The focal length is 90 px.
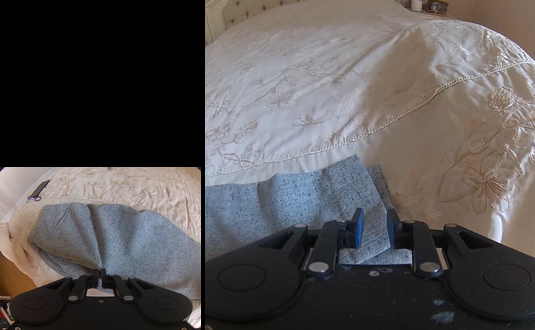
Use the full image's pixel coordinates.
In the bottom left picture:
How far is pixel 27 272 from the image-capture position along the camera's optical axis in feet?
0.85

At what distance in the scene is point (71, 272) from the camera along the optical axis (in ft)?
0.62

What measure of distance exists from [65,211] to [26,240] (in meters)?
0.20

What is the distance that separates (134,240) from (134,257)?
3.8cm

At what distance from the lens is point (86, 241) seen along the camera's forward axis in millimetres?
197

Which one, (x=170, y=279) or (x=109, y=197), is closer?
(x=170, y=279)

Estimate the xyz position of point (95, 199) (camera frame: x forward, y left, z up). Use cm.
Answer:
(27.8, 2.2, 16.3)

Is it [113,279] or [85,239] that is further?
[85,239]

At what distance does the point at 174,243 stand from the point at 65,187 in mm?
459

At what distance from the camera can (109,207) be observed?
225 mm

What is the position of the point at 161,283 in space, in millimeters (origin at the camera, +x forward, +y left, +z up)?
(174, -141, -81)

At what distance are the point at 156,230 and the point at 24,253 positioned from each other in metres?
0.44

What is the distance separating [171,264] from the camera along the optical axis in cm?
18.2

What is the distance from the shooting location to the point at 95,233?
209mm

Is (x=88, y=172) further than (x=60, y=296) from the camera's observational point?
Yes

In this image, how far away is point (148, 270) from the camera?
188 mm

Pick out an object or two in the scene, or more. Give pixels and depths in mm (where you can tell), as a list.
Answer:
- cream embroidered bedspread (113, 183): 295 mm
- black phone (40, 188): 382 mm
- wooden floor (11, 277)

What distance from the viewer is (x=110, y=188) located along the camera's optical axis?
287 mm
